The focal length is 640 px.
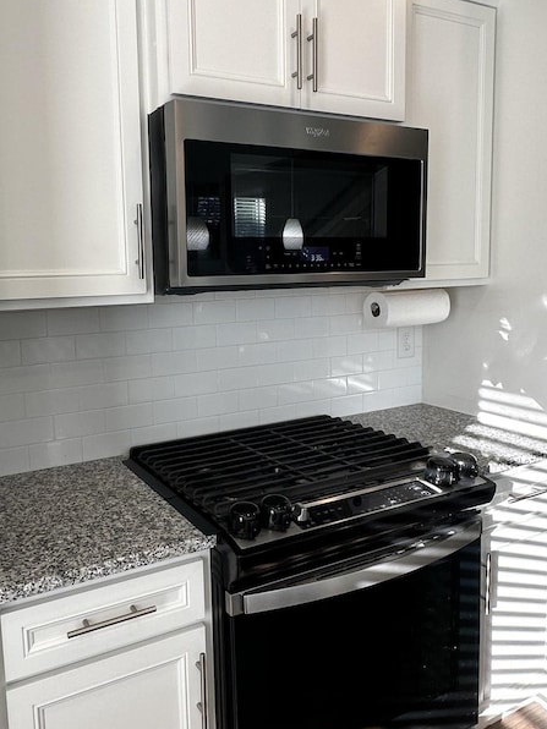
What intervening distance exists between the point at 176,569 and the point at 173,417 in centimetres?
70

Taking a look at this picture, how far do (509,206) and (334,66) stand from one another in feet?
2.72

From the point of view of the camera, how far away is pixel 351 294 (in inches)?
92.0

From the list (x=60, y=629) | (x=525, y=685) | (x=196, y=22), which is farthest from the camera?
(x=525, y=685)

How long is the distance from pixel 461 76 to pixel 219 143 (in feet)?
3.31

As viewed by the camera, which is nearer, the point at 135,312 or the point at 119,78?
the point at 119,78

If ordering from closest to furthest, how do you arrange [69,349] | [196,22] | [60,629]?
[60,629], [196,22], [69,349]

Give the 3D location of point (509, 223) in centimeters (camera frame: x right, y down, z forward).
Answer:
(78, -47, 217)

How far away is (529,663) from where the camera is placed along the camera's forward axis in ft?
6.97

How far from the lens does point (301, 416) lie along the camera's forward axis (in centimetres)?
229

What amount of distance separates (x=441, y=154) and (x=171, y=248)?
1.04 meters

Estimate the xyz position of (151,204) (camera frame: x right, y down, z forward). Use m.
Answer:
(-0.30, -0.40, 1.57)

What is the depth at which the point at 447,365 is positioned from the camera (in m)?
2.49

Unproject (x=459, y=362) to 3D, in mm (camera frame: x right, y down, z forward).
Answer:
(687, -9, 2432)

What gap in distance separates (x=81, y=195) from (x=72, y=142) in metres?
0.12

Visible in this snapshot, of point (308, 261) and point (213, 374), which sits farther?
point (213, 374)

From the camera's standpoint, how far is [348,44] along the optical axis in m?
1.69

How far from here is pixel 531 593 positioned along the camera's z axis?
6.83 feet

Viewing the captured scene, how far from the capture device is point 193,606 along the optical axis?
1407mm

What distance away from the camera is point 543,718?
86.9 inches

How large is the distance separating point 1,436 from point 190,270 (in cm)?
73

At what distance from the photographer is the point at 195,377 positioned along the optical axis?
6.68 ft
